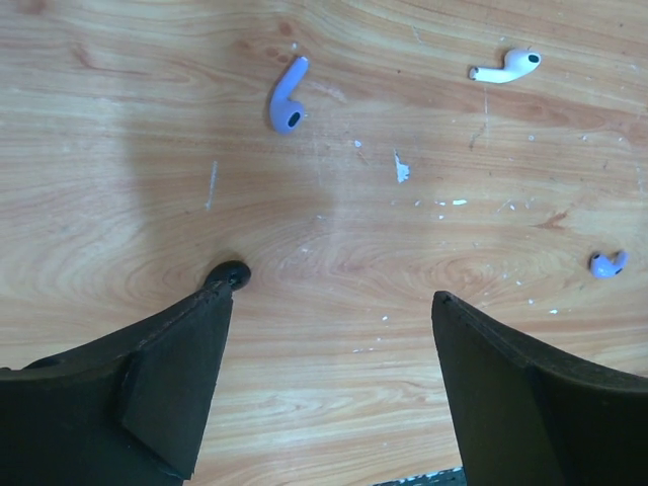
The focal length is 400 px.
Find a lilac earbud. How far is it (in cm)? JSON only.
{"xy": [286, 97], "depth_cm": 16.8}
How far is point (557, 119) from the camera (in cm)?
22.1
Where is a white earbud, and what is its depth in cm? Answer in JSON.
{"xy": [506, 71], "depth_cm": 19.5}
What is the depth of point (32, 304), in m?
0.17
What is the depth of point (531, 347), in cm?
9.0
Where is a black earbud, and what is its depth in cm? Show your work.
Pixel: (229, 272)
Opposite edges: (210, 272), (249, 277)
Apparent size = √((249 - 210)² + (277 - 272)²) = 39 px
Physical size ≈ 1.9 cm
Distance = focal length × physical size / apparent size = 400 × 1.9 / 39 = 19.5 cm
